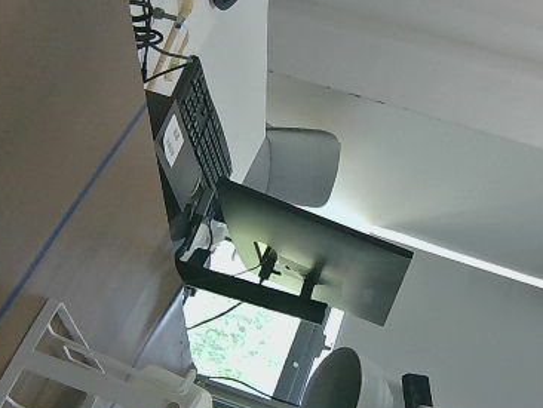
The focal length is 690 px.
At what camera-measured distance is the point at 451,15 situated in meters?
2.43

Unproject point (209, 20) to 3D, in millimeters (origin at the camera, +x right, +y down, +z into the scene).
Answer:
(-105, -317, 1202)

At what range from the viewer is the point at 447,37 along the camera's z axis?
2491mm

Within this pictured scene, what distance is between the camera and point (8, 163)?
22.72 inches

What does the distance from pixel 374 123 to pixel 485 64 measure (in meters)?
0.46

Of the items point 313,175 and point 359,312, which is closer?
point 359,312

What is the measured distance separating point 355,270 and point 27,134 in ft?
2.17

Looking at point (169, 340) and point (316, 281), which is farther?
point (316, 281)

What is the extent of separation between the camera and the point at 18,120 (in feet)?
1.88

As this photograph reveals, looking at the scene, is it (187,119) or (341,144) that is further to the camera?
(341,144)

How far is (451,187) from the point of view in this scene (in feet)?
8.50

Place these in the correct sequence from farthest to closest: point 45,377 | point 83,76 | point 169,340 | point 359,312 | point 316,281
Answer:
point 359,312 > point 316,281 > point 169,340 > point 45,377 > point 83,76

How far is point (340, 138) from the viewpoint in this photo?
8.518 ft

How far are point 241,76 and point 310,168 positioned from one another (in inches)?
39.27

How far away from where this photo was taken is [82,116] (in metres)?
0.67

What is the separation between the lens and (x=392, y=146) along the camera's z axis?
2522mm

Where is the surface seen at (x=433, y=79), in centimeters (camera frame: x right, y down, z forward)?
(57.5, -44.1, 242.3)

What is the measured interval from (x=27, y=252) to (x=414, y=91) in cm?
194.4

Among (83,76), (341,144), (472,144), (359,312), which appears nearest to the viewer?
(83,76)

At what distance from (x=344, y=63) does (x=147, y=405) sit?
1974 mm

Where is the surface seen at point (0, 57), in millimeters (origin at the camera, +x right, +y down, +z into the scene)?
(-200, -109, 527)

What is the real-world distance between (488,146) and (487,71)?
29.0 cm

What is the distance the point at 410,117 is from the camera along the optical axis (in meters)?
2.38
